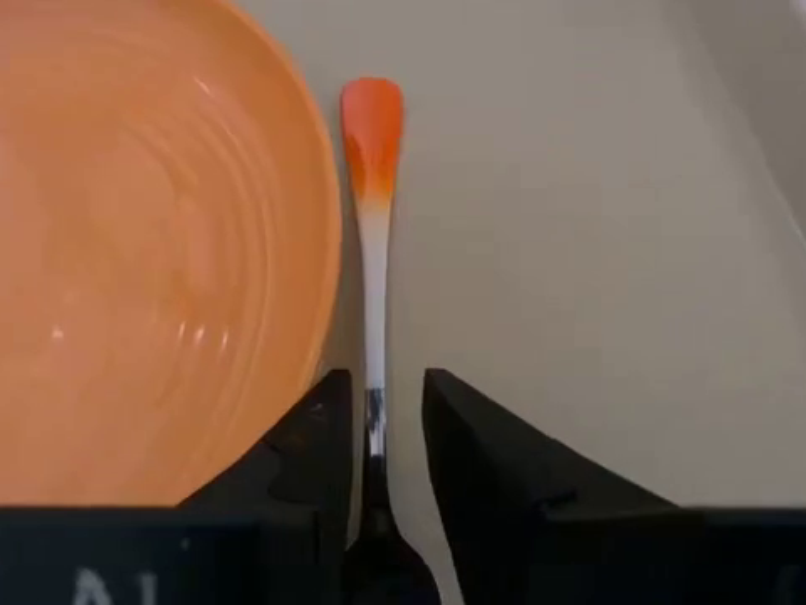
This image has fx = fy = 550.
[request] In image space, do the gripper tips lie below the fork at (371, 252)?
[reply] Yes.
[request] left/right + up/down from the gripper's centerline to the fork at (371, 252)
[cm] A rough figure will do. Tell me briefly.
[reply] 0 cm to the left and 2 cm up, roughly.
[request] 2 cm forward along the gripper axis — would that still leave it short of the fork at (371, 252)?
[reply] yes
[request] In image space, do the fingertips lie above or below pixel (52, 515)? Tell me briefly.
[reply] In the 2D image, the fingertips are above pixel (52, 515).
